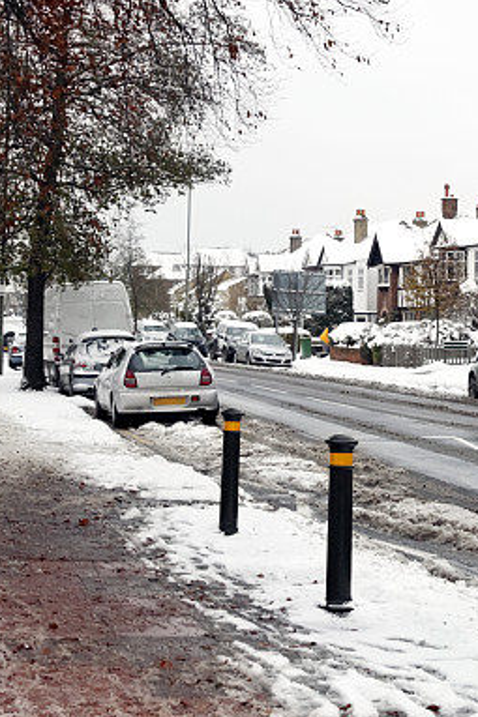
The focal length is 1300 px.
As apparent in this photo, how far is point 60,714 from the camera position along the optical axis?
18.9 feet

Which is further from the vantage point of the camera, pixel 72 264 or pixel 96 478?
pixel 72 264

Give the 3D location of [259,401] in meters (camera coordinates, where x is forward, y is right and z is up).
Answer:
(29.31, 0.47, -0.95)

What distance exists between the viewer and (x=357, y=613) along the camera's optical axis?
25.0 feet

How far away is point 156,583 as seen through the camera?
8.64 meters

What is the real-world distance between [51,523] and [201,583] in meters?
2.87

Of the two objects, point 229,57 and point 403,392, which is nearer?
point 229,57

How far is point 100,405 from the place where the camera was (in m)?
23.3

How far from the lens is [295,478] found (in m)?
14.7

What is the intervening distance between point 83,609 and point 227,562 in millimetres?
1646

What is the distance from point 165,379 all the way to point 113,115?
19.2ft

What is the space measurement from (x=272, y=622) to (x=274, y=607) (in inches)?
14.6

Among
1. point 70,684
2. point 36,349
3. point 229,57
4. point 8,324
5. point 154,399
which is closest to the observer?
point 70,684

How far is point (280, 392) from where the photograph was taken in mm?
33702

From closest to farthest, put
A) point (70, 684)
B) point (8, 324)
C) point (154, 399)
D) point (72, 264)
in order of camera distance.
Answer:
point (70, 684), point (154, 399), point (72, 264), point (8, 324)

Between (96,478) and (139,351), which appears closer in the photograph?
(96,478)

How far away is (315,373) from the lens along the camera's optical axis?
4775 cm

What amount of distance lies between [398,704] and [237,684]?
2.60ft

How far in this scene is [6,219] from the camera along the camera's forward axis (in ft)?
56.5

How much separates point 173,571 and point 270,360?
44.6 m

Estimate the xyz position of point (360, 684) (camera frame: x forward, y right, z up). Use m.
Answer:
(6.19, 0.57, -1.52)

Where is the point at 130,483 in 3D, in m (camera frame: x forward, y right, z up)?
(13.72, -1.11, -1.29)

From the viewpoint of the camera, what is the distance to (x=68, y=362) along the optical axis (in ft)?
98.6
